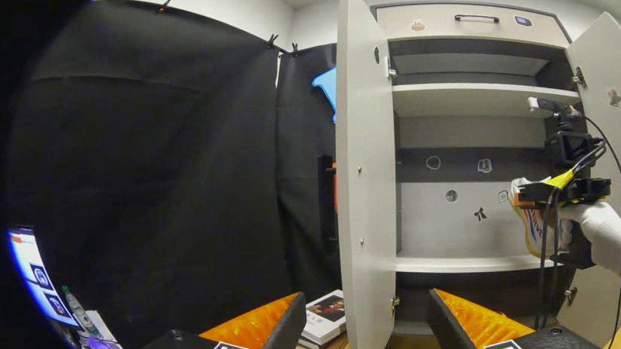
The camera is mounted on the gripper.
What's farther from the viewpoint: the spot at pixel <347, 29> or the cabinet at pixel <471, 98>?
cabinet at pixel <471, 98>
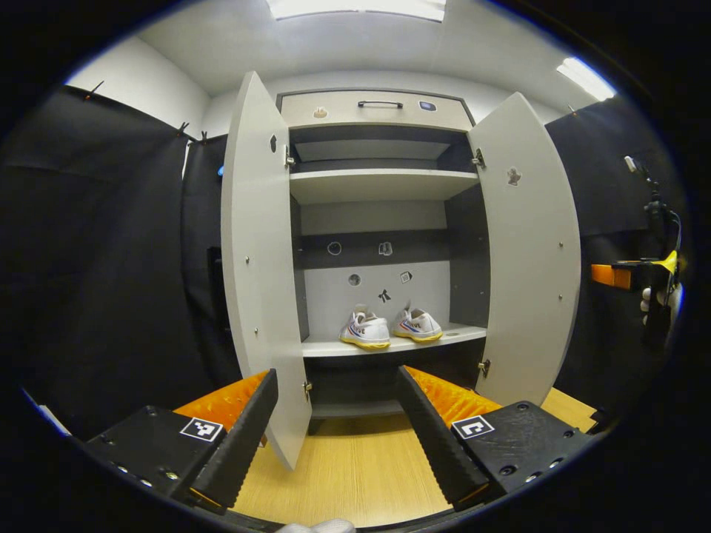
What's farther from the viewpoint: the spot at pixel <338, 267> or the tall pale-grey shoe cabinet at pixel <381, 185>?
spot at pixel <338, 267>
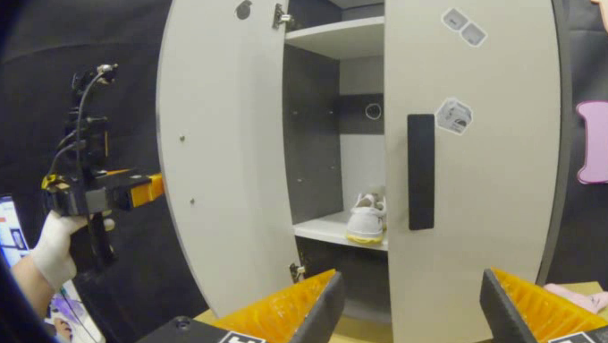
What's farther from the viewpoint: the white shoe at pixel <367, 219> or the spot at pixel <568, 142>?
white shoe at pixel <367, 219>
